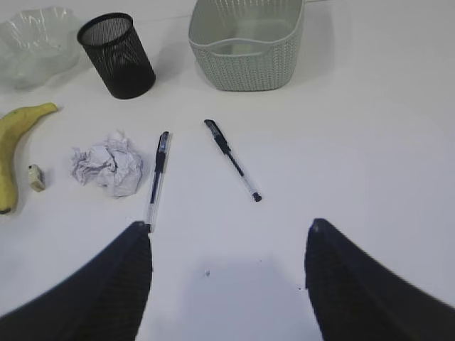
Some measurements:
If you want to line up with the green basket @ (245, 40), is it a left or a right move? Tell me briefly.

Right for the green basket.

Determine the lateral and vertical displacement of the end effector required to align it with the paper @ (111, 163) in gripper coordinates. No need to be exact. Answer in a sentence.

Move 14 cm to the left and 11 cm down.

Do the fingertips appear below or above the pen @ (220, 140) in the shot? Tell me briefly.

In the shot, the fingertips are below the pen @ (220, 140).

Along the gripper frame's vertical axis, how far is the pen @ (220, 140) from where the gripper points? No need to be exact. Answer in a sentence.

The TCP, moving up or down in gripper coordinates to center on the pen @ (220, 140), needs to go 10 cm down.

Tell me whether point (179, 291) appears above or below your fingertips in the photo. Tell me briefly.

Point (179, 291) appears below the fingertips in the photo.

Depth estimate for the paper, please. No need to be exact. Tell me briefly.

Maybe 43 cm.

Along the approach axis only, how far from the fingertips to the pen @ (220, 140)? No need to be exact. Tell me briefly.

About 33 cm along the axis.

